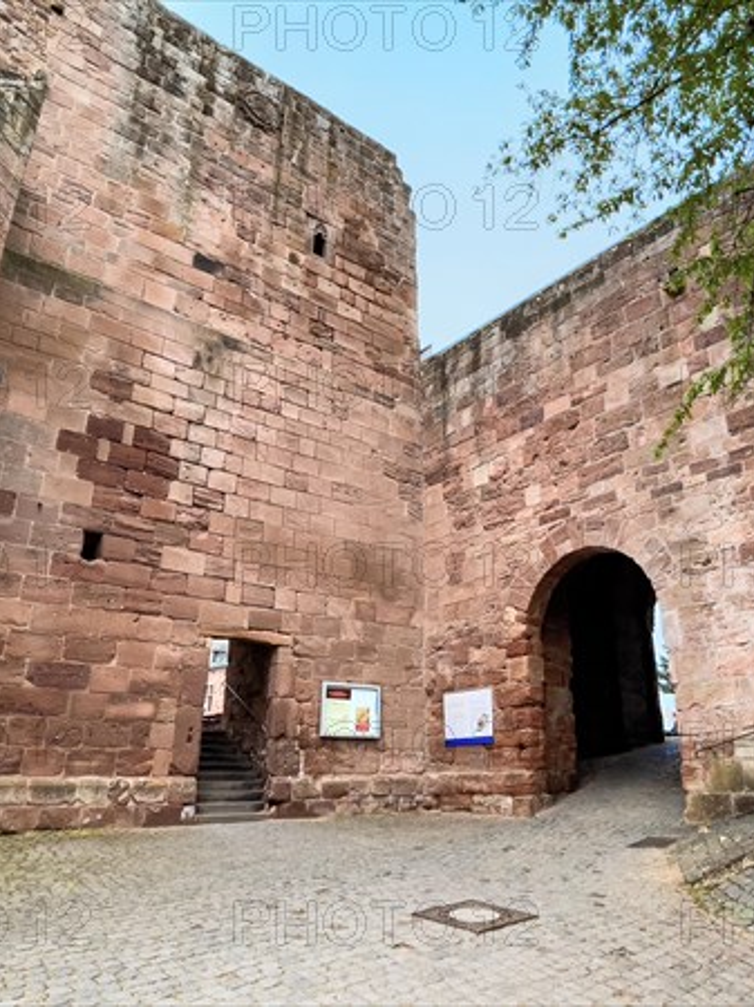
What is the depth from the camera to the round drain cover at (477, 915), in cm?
418.0
